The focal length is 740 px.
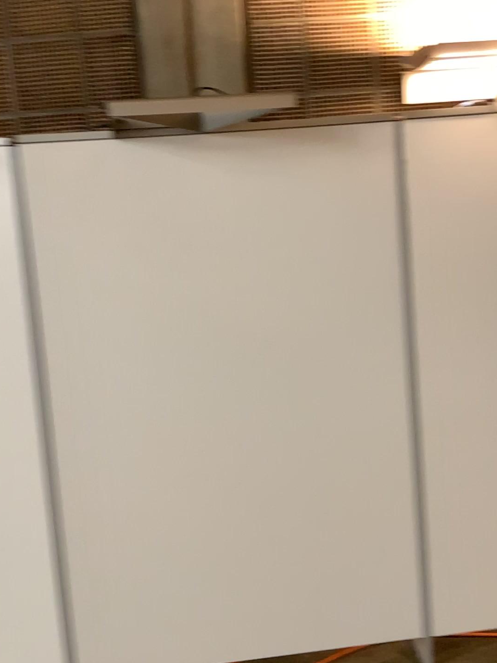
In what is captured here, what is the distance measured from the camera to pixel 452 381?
8.29 feet

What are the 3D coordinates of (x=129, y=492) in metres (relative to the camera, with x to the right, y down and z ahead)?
(-0.40, 0.54, 2.51)

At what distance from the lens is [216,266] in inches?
95.1

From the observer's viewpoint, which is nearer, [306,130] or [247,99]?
[247,99]

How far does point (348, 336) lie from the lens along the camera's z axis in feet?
8.13

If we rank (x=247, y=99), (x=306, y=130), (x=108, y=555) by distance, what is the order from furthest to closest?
(x=108, y=555)
(x=306, y=130)
(x=247, y=99)

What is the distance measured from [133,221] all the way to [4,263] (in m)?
0.43

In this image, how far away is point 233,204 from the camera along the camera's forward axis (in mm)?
2387

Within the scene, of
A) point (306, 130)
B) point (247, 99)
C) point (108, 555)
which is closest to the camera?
point (247, 99)

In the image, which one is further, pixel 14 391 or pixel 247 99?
pixel 14 391

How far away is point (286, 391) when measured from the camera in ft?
8.18

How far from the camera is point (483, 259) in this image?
8.09ft

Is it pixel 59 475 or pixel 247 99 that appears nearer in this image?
pixel 247 99

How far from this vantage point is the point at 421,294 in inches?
97.4

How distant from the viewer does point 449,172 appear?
242 centimetres

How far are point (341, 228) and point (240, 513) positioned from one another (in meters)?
1.02

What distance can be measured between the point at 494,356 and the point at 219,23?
1499 millimetres

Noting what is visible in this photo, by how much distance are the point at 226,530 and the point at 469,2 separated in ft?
6.75

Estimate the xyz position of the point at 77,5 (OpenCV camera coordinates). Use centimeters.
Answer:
(-60, -115, 256)

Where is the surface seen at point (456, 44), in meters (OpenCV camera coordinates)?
(0.68, -0.94, 2.34)

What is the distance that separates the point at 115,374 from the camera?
2447 mm

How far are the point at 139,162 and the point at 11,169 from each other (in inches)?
16.0

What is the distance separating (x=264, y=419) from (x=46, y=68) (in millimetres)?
1460
